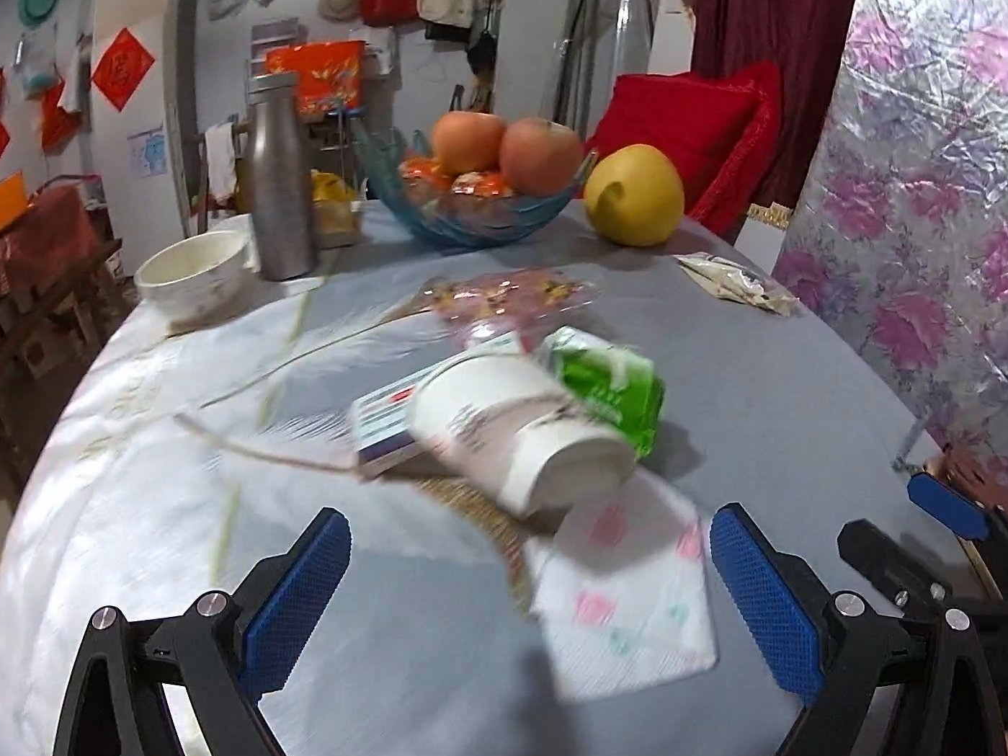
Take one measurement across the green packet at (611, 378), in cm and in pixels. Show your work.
True span ≈ 7.5 cm
Edges: (556, 331), (658, 419)
Span in pixels = √((658 − 556)² + (419 − 331)²) = 135 px
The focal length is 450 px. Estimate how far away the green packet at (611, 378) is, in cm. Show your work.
Depth = focal length × true span ÷ span in pixels = 450 × 7.5 ÷ 135 = 25.0 cm
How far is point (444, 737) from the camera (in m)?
0.13
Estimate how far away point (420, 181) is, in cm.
40.8
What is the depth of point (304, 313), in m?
0.34
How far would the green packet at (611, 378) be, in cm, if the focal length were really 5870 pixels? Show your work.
Depth = focal length × true span ÷ span in pixels = 5870 × 7.5 ÷ 135 = 326.1 cm
